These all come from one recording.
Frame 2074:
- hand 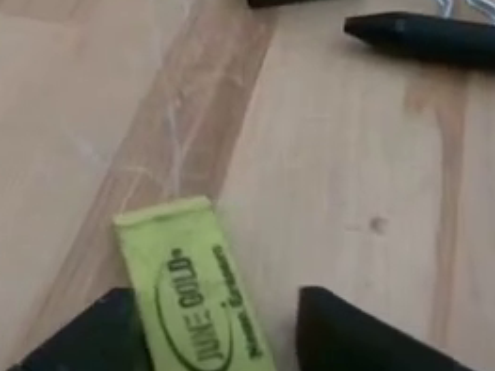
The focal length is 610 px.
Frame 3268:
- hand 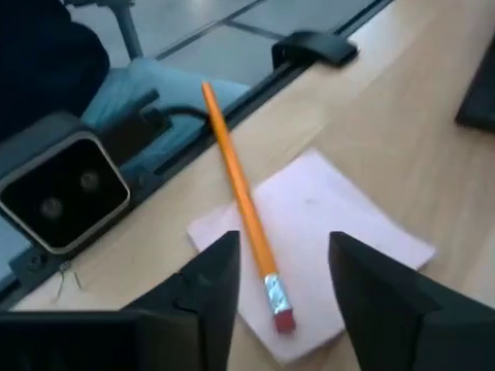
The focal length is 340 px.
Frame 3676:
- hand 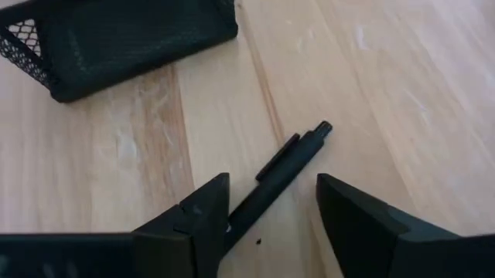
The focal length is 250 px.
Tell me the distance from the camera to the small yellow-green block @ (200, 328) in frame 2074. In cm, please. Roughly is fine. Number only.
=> 9
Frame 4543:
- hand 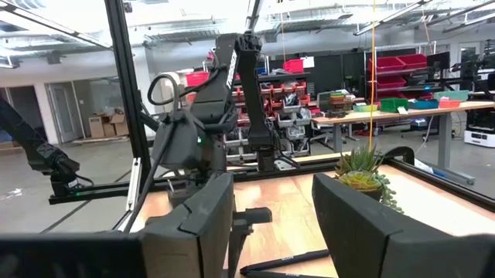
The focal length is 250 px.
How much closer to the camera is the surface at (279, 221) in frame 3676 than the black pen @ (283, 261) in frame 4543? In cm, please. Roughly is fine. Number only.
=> 26
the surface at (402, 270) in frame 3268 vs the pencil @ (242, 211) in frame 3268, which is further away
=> pencil @ (242, 211) in frame 3268
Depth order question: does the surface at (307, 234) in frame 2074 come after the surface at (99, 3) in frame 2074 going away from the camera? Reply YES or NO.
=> NO
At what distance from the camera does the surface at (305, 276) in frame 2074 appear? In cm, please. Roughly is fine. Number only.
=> 9
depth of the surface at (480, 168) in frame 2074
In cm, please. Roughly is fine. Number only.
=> 11
